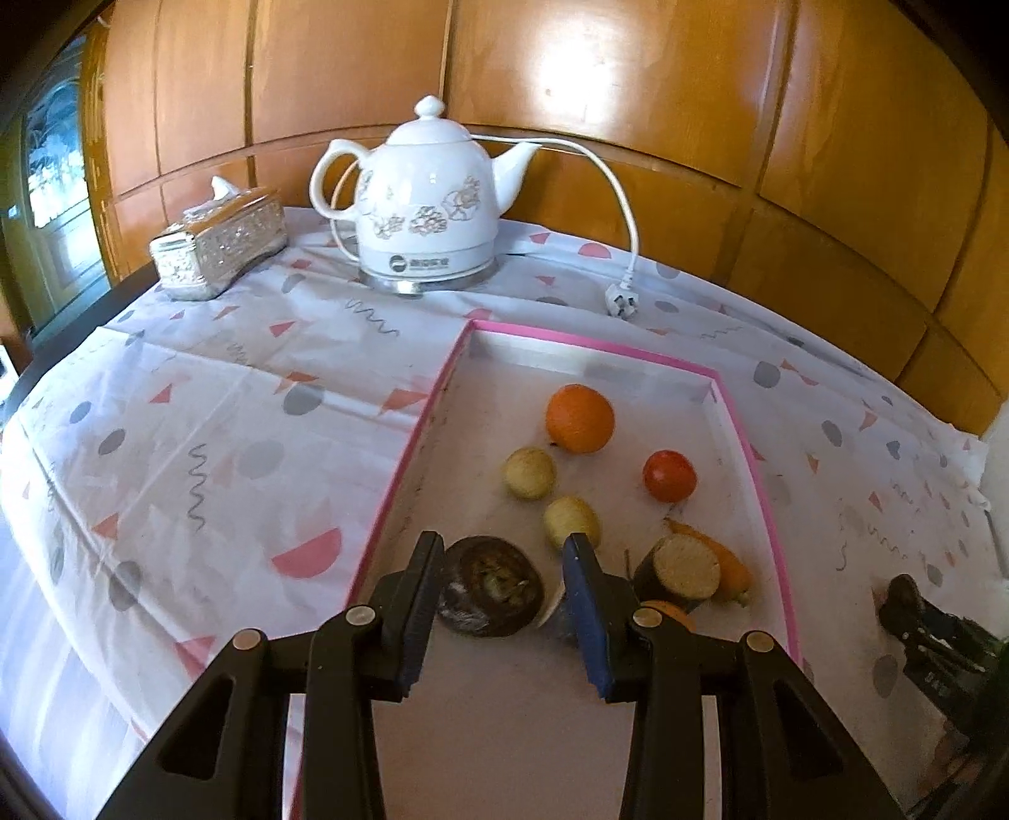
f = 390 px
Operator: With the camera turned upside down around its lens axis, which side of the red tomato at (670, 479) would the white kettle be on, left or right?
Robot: right
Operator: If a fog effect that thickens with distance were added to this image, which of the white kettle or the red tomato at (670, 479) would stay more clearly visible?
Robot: the red tomato
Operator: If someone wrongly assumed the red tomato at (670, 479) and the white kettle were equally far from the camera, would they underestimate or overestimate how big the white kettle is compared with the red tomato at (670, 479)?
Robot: underestimate
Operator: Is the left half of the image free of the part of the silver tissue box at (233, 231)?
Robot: no
